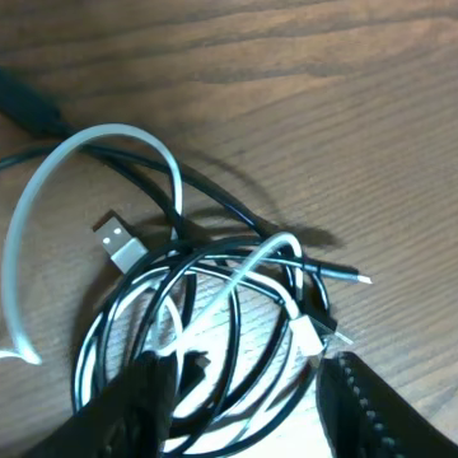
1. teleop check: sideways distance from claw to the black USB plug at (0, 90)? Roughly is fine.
9 centimetres left
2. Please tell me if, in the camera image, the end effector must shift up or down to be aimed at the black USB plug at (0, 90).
up
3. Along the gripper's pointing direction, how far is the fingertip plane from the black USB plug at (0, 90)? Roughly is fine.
approximately 9 centimetres
